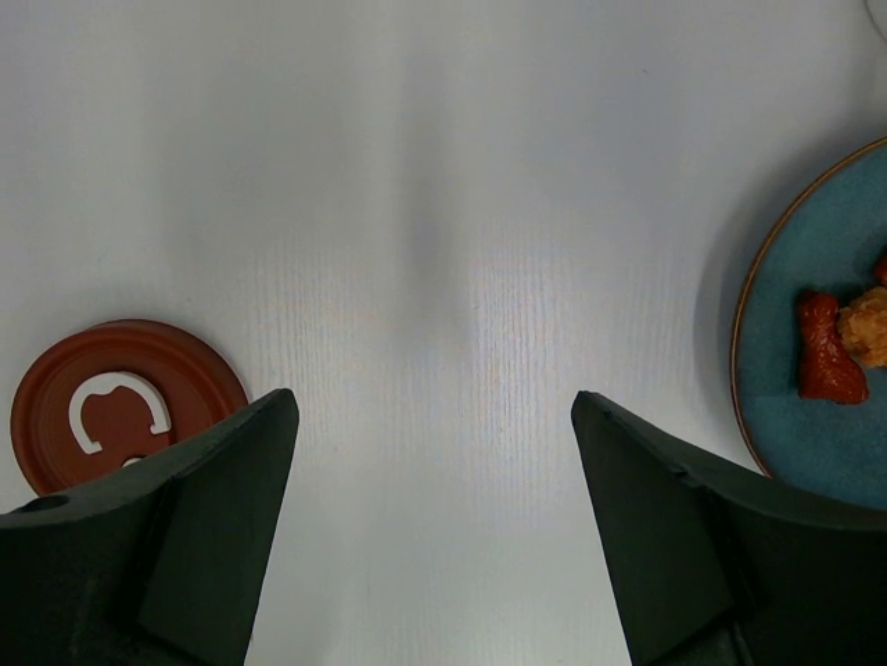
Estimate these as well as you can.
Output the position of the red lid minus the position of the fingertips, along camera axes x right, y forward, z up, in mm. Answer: (-158, 118, -6)
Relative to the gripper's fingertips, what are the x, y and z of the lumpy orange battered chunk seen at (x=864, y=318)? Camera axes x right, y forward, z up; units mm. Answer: (209, 115, 29)
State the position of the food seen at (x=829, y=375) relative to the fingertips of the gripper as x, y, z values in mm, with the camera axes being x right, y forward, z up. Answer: (198, 124, 0)
